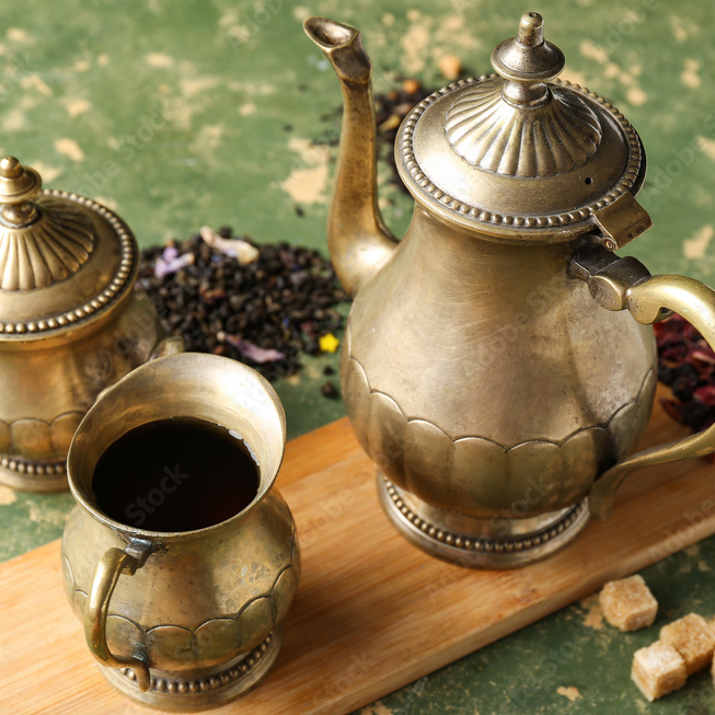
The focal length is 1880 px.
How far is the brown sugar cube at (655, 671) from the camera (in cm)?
73.6
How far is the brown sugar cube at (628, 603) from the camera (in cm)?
75.8
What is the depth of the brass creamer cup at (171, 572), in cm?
67.5
